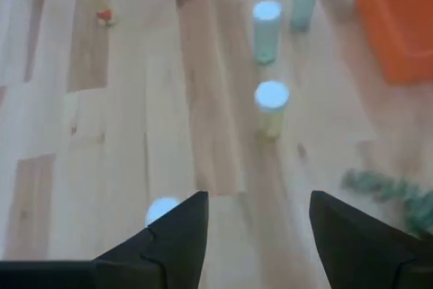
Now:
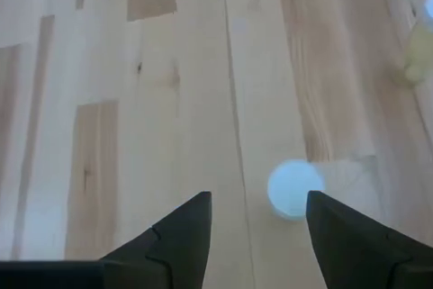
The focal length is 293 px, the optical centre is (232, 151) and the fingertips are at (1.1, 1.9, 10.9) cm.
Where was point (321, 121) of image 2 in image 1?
[209, 168]
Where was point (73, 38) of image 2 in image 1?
[20, 105]
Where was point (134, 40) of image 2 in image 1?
[71, 109]
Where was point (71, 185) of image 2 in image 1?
[9, 226]
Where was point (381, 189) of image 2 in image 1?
[248, 217]
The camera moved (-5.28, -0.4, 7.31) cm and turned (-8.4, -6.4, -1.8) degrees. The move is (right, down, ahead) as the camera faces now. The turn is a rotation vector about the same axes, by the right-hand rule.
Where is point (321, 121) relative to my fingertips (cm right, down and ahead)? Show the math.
Match in image 1: (209, 168)
Lens distortion: small
With the camera's turn undone = (209, 168) rotated by (8.4, 6.4, 1.8) degrees = (242, 125)
Shift in x = 242 - 321 = -79 px
Pixels from centre = 242 - 232 = 10 px
Depth = (focal length · move right - pixels from centre · move ahead) / shift = (293 · (-5.28) - 10 · 7.31) / (-79) = (-1547.04 - 73.1) / (-79) = -1620.14 / (-79) = 20.5 cm
Right of the camera = (x - centre x) · depth / focal length = (321 - 232) · 20.5 / 293 = 6.2 cm
Down from the camera = (y - centre y) · depth / focal length = (121 - 151) · 20.5 / 293 = -2.1 cm
From the fingertips = (right, down, depth) - fingertips = (6.2, -2.1, 20.5) - (1.1, 1.9, 10.9) = (5.1, -4.0, 9.6) cm
Between the fingers? no
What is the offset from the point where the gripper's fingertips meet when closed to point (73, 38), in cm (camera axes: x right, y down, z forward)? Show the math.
Match in image 1: (20, 105)
Lens distortion: small
With the camera's turn undone = (20, 105) rotated by (8.4, 6.4, 1.8) degrees = (62, 59)
Shift in y = 59 - 38 = 21 px
Pixels from centre = 59 - 151 = -92 px
Depth = (focal length · move down - pixels from centre · move ahead) / shift = (293 · (-0.4) - (-92) · 7.31) / 21 = (-117.2 - (-672.52)) / 21 = 555.32 / 21 = 26.4 cm
Right of the camera ≈ -14.4 cm
Down from the camera ≈ -10.4 cm
From the fingertips = (right, down, depth) - fingertips = (-14.4, -10.4, 26.4) - (1.1, 1.9, 10.9) = (-15.5, -12.3, 15.5) cm
Between the fingers? no
